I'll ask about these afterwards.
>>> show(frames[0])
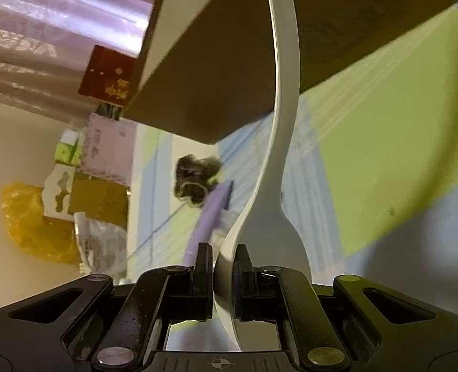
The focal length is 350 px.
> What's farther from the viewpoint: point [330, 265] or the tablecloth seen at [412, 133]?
Point [330, 265].
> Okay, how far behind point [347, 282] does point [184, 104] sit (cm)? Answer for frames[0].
24.3 centimeters.
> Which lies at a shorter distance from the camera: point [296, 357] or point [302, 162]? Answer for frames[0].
Point [296, 357].
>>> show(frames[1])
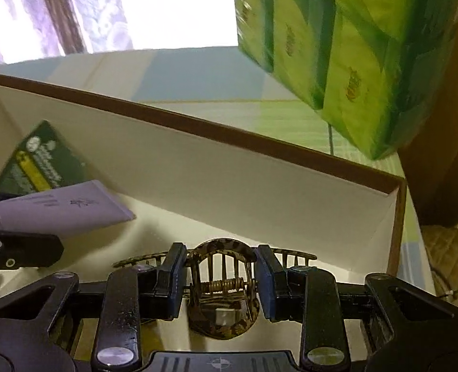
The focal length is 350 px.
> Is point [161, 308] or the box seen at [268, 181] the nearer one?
Point [161, 308].
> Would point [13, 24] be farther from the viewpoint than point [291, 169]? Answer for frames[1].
Yes.
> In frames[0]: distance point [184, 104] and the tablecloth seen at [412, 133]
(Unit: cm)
21.2 centimeters.
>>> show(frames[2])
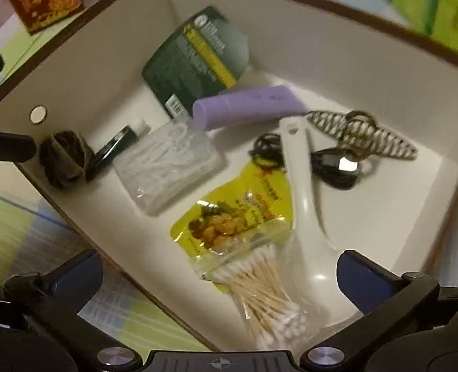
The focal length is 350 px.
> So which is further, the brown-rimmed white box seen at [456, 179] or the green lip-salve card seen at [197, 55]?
The green lip-salve card.
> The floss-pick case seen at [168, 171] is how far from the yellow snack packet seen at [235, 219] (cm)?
7.2 centimeters.
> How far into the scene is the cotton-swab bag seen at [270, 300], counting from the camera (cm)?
20.6 centimeters.
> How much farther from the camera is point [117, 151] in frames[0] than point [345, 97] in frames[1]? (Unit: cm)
111.4 centimeters.
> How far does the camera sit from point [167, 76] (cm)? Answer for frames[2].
34.0 centimeters.
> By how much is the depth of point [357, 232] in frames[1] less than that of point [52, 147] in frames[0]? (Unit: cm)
170.8 centimeters.
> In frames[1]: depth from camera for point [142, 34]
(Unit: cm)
130.4 centimeters.
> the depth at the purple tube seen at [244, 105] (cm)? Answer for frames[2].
29.9 centimeters.
